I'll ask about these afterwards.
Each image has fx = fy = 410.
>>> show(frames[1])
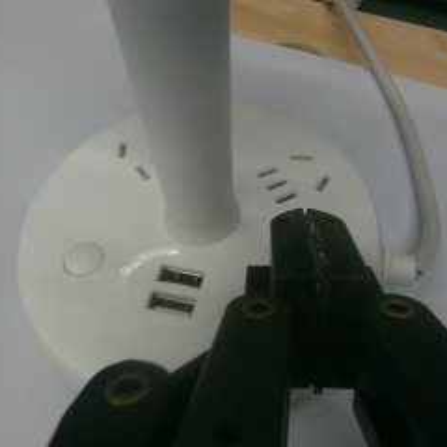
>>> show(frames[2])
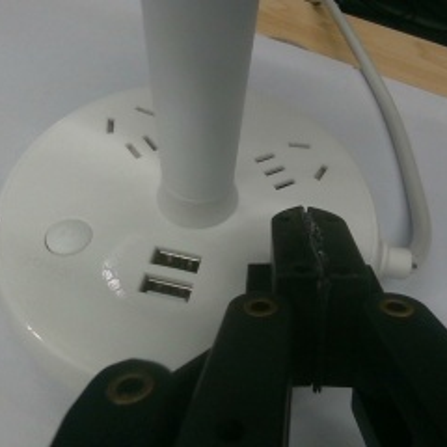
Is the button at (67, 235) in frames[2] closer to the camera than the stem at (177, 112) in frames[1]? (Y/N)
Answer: N.
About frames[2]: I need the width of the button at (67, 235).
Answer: 1.2 centimeters.
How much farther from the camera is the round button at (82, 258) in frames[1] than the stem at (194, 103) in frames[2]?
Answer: 3.6 centimeters.
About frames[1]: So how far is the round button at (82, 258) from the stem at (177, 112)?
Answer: 6.1 centimeters.
